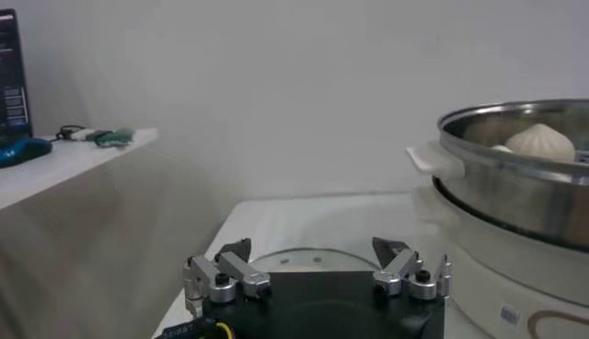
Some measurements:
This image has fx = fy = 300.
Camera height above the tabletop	31.6cm
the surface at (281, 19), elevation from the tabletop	38.7cm
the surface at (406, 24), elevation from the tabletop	34.8cm
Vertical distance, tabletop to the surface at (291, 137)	14.6cm
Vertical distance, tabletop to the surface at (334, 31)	35.3cm
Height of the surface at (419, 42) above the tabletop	31.2cm
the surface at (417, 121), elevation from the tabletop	15.9cm
